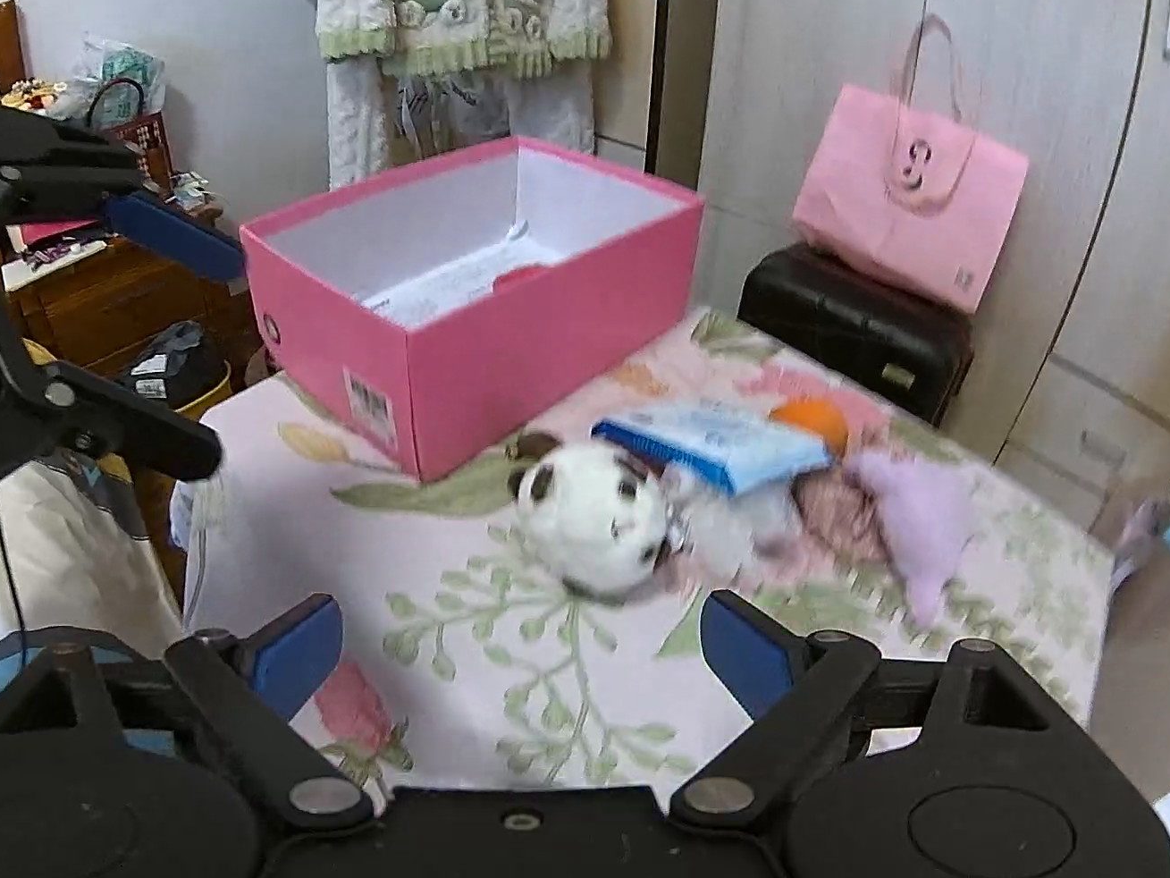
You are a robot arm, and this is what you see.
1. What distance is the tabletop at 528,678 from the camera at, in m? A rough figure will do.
about 0.31 m
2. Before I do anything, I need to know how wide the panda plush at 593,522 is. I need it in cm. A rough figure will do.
about 8 cm
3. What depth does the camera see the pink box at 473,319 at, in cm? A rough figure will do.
about 35 cm
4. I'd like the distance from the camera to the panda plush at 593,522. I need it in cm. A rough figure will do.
about 30 cm
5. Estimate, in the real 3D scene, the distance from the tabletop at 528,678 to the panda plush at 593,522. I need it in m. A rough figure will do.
about 0.08 m
